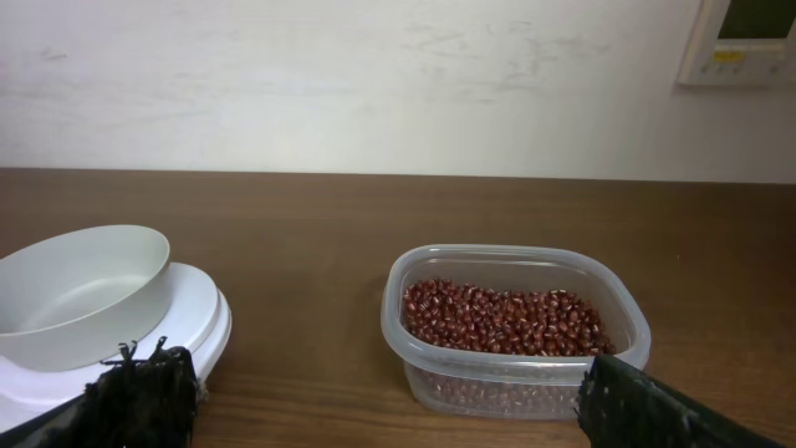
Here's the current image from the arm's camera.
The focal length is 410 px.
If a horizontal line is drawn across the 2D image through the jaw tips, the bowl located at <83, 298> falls above it.
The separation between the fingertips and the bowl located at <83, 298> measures 32.8 centimeters.
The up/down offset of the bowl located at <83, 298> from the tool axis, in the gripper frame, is 11.2 centimeters down.
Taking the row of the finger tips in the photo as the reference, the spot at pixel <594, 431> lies below it.
